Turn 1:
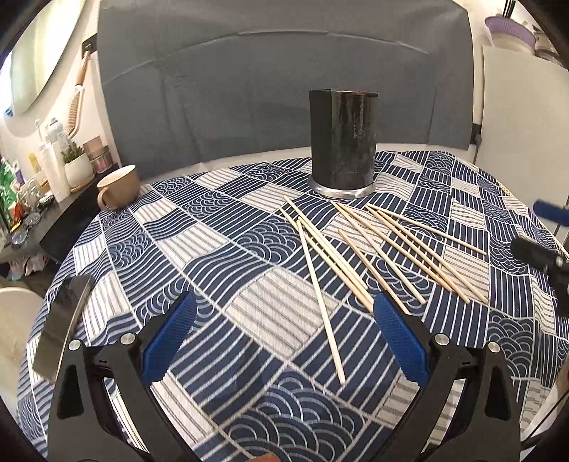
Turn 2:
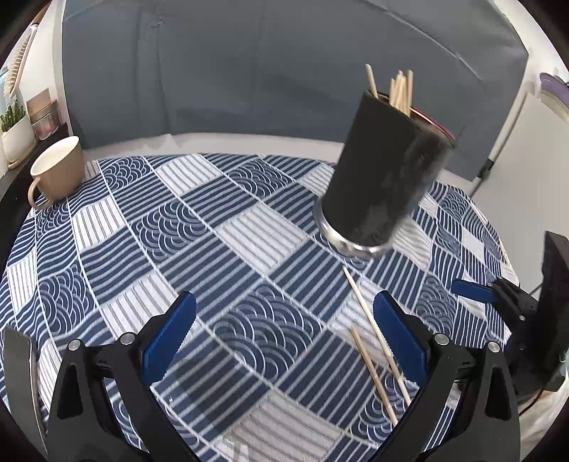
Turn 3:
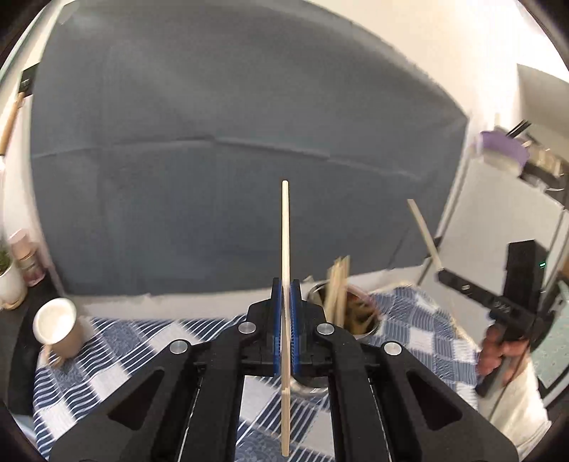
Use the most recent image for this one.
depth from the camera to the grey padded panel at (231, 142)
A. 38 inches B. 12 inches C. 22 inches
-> B.
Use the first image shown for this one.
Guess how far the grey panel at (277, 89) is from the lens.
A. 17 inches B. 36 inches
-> A.
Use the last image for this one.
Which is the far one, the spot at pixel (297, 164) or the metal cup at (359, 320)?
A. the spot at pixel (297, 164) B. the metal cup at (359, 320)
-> A.
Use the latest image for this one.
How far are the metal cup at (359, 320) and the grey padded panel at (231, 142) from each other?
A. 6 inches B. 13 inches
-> B.
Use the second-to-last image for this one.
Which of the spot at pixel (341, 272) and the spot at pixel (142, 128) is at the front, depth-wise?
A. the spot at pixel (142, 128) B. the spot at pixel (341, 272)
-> B.
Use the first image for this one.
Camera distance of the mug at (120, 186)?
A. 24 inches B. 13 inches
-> B.
